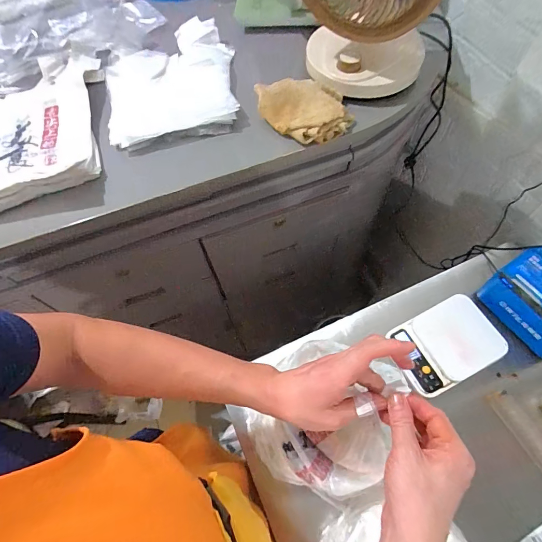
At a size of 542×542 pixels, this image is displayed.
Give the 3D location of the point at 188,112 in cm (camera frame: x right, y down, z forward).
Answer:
(-14.2, -27.3, 60.4)

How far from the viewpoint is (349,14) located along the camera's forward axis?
51.8 centimetres

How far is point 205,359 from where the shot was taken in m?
0.395

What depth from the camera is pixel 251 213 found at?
0.642 metres

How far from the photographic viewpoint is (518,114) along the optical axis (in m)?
0.671

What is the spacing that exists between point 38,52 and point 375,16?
0.603 m

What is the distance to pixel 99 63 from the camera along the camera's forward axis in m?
0.658

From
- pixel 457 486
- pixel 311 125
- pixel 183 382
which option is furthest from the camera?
pixel 311 125

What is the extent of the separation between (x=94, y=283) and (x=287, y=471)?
0.463 metres

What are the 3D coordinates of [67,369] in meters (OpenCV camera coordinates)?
(-0.207, 0.100, 0.355)

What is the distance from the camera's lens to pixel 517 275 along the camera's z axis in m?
0.626

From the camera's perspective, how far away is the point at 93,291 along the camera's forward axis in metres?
0.649

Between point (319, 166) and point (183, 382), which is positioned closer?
point (183, 382)

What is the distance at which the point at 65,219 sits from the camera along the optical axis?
0.508m

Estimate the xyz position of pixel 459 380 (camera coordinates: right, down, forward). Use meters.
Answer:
(0.326, 0.189, 0.606)

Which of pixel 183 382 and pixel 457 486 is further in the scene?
pixel 183 382

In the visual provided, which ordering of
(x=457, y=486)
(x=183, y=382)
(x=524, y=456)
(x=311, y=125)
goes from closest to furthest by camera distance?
1. (x=457, y=486)
2. (x=183, y=382)
3. (x=311, y=125)
4. (x=524, y=456)

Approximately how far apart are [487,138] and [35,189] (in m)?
0.875

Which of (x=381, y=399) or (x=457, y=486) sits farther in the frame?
(x=381, y=399)

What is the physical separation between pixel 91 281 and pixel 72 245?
9.6 cm

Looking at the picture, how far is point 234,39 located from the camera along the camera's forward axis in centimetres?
68.3

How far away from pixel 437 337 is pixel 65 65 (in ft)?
2.797

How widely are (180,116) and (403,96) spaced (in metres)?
0.377
